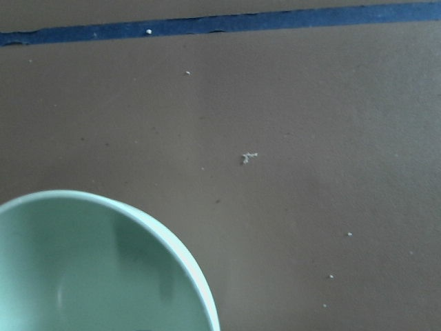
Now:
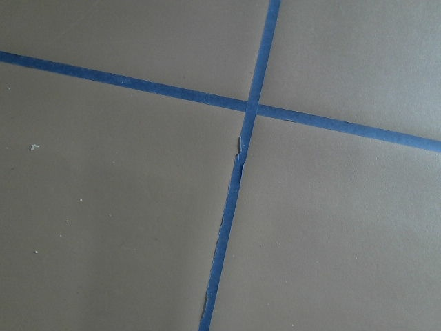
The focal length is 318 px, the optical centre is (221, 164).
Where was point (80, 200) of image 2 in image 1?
[348, 233]
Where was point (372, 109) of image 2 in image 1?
out of view
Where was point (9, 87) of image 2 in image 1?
[190, 72]
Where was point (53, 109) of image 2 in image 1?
[269, 88]
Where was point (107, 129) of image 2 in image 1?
[371, 101]
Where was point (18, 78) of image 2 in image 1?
[201, 53]
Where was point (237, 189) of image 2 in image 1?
out of view
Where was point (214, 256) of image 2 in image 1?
out of view
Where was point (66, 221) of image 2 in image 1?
[328, 275]
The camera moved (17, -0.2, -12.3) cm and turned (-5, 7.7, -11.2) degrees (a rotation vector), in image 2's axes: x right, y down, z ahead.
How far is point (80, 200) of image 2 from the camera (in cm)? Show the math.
In image 1: (348, 233)
Lens distortion: small
Without the rotation = (348, 233) rotated by (5, -7.7, 11.2) degrees = (287, 220)
Parallax in x = 287 - 80 = 207 px
Pixels from centre = 287 - 221 = 66 px
Depth = (focal length * move right - pixels from centre * move ahead) / parallax = (318 * 17 - 66 * (-12.3)) / 207 = (5406 - (-811.8)) / 207 = 6217.8 / 207 = 30.0 cm
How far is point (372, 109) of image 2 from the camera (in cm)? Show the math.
In image 1: out of view, so can't triangulate
Depth ~ 29.1 cm
